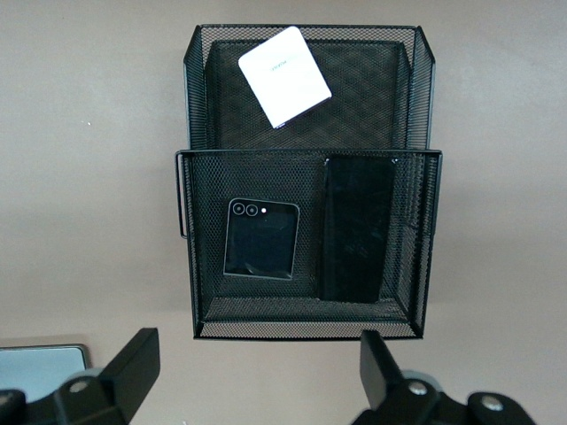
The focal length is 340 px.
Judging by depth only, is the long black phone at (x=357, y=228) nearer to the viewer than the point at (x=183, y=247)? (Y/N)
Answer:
Y
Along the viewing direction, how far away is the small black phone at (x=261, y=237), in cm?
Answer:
Close to 35.6 cm.
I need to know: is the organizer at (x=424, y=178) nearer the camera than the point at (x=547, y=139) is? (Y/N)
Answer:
Y
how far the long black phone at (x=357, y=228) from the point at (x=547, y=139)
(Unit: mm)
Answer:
Somewhere around 328 mm.
